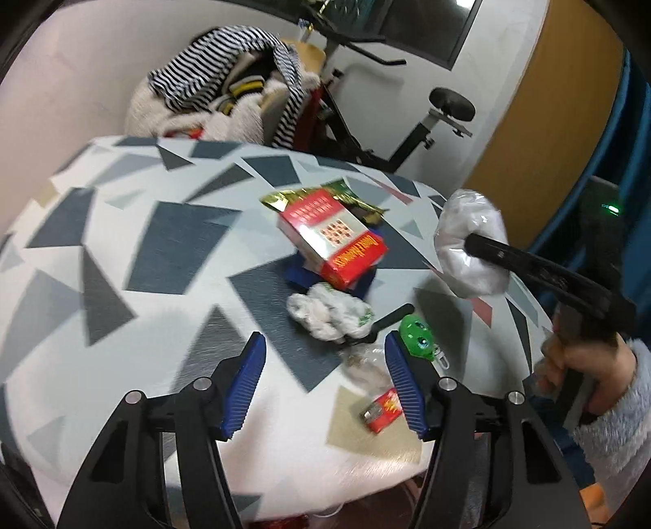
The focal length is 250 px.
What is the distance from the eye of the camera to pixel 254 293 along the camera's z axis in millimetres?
223

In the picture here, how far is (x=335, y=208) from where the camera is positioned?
22.7cm

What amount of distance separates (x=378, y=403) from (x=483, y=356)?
175 millimetres

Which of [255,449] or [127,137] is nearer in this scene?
[255,449]

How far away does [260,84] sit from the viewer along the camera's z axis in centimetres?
57.3

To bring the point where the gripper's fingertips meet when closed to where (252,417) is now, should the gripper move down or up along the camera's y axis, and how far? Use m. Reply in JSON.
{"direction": "down", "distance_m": 0.067}

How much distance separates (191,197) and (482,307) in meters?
0.448

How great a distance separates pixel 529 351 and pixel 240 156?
616 mm

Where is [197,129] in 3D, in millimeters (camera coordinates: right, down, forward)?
(-374, -420, 589)

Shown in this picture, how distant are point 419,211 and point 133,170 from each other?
0.547 meters

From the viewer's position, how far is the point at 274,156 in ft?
1.531

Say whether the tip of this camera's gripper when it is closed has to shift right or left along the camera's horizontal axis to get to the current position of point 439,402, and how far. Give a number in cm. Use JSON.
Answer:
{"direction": "right", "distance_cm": 3.7}

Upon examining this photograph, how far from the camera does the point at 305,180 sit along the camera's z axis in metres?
0.423

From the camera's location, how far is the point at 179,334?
0.559 feet

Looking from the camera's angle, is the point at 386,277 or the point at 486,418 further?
the point at 386,277

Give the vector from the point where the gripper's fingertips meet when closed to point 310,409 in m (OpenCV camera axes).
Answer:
(-0.010, 0.068, 0.034)

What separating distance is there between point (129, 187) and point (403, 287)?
405 millimetres

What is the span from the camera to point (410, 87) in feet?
3.183

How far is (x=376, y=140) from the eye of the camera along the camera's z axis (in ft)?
3.961

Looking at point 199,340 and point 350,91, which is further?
point 350,91

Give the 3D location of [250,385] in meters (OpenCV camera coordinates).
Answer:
(-0.028, 0.044, 0.086)

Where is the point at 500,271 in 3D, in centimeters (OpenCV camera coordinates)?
(15.1, 0.1, 17.6)

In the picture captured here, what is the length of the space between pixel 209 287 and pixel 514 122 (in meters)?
0.802

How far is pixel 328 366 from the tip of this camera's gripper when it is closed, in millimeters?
78

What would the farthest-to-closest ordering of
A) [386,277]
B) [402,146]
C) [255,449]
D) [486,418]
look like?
[402,146] > [386,277] > [255,449] > [486,418]

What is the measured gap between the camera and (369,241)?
0.711ft

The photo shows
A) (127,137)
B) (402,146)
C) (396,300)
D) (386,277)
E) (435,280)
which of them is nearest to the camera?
(396,300)
